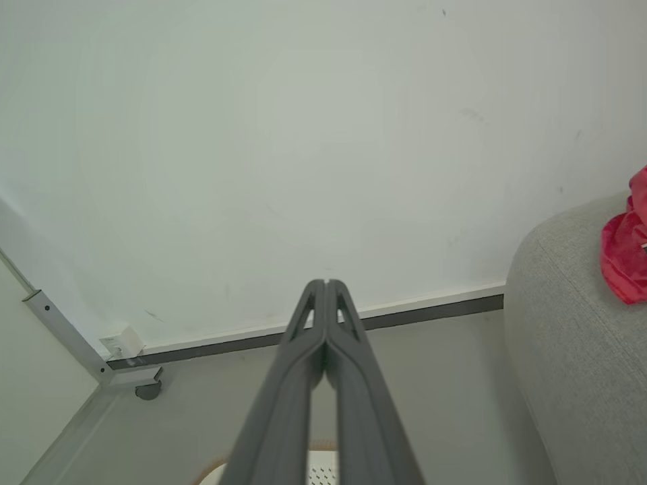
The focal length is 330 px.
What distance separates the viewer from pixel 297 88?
1.944ft

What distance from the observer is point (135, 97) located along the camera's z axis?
0.645 metres

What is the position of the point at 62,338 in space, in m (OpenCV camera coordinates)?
(-0.658, 0.241, 0.810)

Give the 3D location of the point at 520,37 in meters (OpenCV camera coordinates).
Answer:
(0.297, -0.310, 0.504)

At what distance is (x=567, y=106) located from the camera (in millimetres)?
534

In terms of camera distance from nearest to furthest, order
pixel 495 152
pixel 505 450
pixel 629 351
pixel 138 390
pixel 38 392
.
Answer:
pixel 629 351
pixel 505 450
pixel 495 152
pixel 38 392
pixel 138 390

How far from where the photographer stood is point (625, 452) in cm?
20.4

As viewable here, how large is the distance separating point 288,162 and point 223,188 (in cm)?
15.5

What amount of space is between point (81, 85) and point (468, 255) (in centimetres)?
83.4

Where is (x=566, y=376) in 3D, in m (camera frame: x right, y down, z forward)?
(0.220, 0.121, 0.281)

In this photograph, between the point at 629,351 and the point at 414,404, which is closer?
the point at 629,351

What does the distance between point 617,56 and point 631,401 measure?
20.96 inches

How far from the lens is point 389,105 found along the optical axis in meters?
0.580

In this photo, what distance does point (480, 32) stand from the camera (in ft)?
1.676

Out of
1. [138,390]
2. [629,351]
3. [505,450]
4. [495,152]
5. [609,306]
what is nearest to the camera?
[629,351]

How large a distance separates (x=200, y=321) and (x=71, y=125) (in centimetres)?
53.7

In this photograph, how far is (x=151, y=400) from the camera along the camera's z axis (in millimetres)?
878

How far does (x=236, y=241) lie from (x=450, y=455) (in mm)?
595

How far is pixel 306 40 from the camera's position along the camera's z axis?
557mm

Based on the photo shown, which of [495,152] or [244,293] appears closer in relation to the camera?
[495,152]

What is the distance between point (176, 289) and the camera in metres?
0.863

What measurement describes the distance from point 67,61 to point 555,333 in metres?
0.884

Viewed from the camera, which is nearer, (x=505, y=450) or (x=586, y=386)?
(x=586, y=386)
